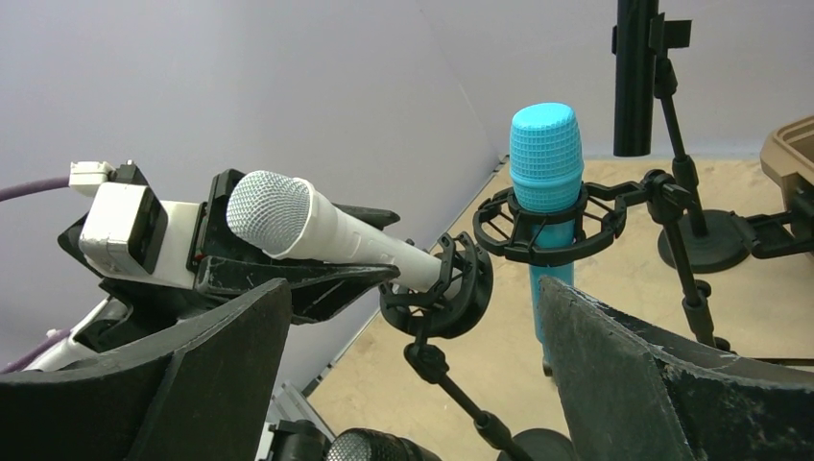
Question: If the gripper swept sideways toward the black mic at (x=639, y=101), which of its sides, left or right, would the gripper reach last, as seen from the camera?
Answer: Right.

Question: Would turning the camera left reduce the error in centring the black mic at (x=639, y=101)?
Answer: No.

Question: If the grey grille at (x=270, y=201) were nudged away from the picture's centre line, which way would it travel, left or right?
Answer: Left.

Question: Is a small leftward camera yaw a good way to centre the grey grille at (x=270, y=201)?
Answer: Yes.

